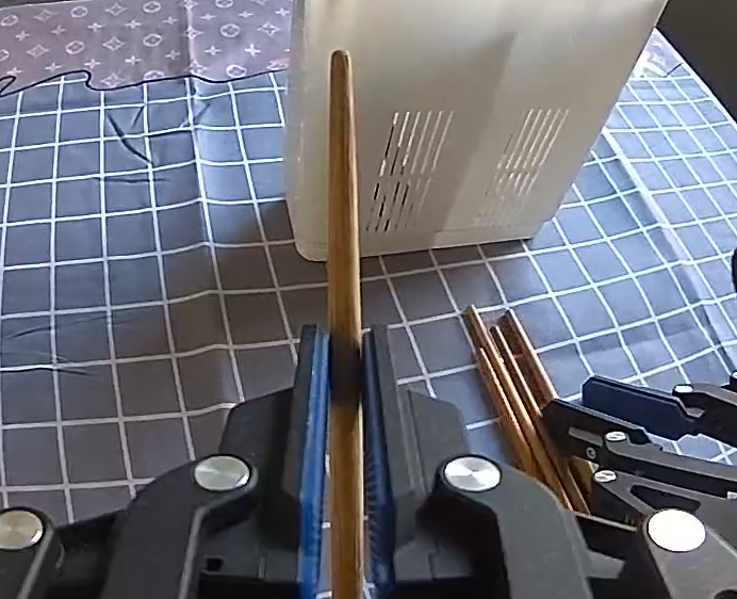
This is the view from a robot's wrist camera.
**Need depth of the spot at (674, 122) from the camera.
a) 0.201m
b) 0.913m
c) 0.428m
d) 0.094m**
c

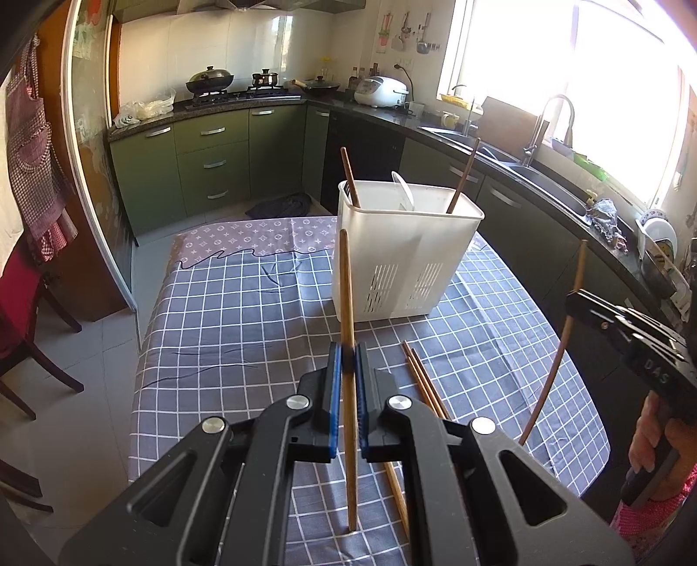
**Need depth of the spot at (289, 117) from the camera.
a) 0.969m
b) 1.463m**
b

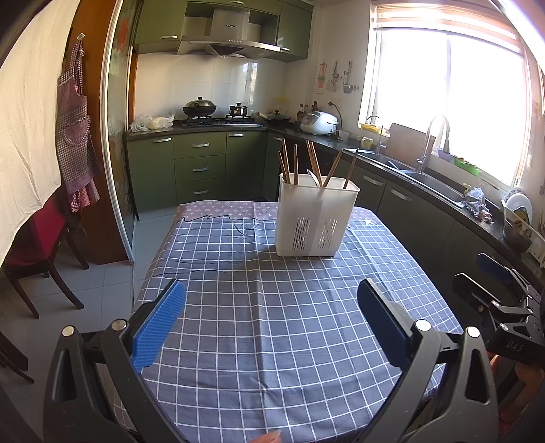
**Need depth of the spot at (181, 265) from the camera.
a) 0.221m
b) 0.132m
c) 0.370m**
c

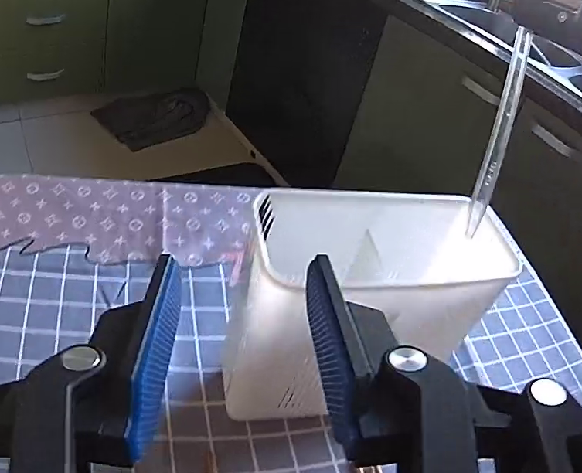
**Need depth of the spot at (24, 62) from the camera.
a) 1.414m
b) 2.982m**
a

